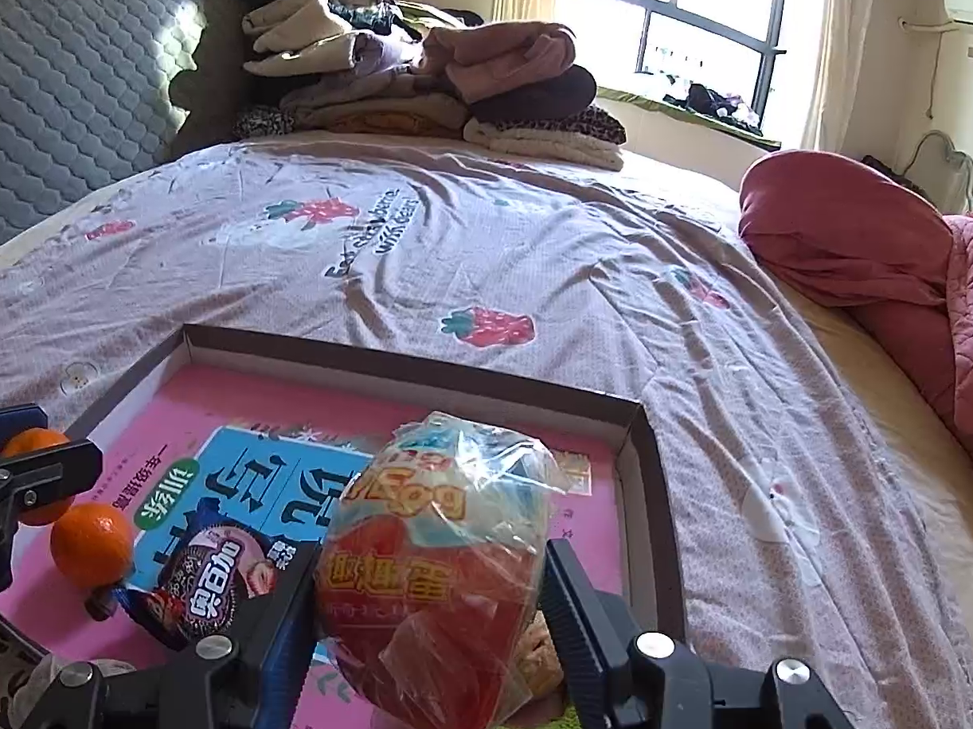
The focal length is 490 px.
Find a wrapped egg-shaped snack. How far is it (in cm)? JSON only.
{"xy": [442, 586], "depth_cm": 8.6}
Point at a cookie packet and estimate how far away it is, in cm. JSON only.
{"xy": [211, 594], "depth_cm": 15.8}
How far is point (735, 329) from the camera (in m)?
0.416
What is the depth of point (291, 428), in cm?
26.9
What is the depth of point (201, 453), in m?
0.249
